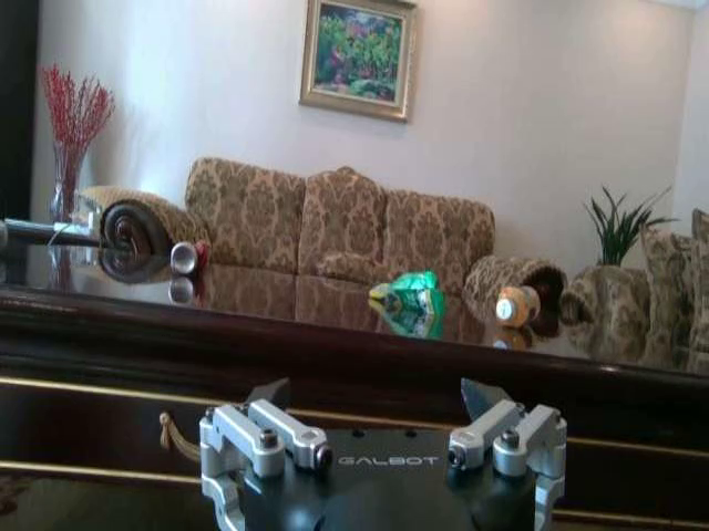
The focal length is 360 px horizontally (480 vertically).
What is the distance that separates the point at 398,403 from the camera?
562 millimetres

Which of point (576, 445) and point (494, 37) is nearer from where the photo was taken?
point (576, 445)

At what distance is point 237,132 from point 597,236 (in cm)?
284.7

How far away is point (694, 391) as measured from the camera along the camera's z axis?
58.0 cm

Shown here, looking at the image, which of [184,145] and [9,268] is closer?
[9,268]

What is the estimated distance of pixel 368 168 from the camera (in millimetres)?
2685

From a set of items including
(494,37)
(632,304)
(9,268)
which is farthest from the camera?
(494,37)

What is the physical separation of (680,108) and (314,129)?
116.18 inches

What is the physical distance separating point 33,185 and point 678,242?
12.292 feet

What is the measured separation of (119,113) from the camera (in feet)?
8.286

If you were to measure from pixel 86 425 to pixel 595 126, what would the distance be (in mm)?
3398

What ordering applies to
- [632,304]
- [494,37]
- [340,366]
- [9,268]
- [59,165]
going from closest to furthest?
[340,366]
[9,268]
[632,304]
[59,165]
[494,37]

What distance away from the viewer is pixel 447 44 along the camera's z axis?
2.701m

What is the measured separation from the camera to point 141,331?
507 mm

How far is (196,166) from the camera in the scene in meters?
2.311

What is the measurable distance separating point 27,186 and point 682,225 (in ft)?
15.794

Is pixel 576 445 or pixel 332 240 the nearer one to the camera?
pixel 576 445

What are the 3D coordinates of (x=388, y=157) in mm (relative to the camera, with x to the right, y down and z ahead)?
(227, -635, 2696)

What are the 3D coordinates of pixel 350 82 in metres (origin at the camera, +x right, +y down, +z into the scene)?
(-0.054, -1.043, 2.651)

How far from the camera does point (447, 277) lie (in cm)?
234.2

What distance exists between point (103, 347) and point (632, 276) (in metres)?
1.877

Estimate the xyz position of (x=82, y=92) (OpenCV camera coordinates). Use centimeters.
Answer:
(-186.1, -90.2, 240.8)

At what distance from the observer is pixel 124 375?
0.529m
